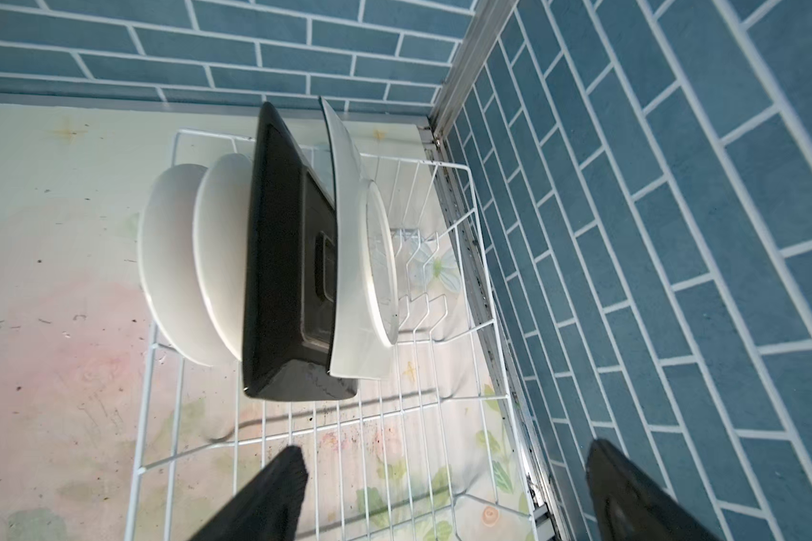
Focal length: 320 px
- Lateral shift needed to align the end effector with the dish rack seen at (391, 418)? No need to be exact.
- 6 centimetres to the left
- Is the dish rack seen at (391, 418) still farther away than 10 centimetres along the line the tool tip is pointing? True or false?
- True
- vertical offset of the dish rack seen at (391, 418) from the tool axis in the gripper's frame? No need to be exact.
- 25 centimetres down
